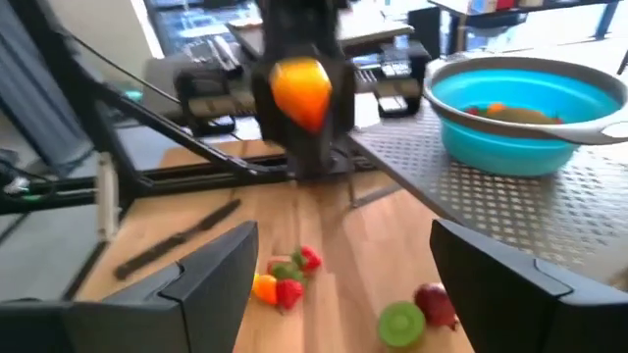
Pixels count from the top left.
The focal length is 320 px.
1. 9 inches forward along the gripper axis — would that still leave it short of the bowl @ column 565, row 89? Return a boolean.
True
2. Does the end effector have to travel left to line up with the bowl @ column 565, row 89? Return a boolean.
False
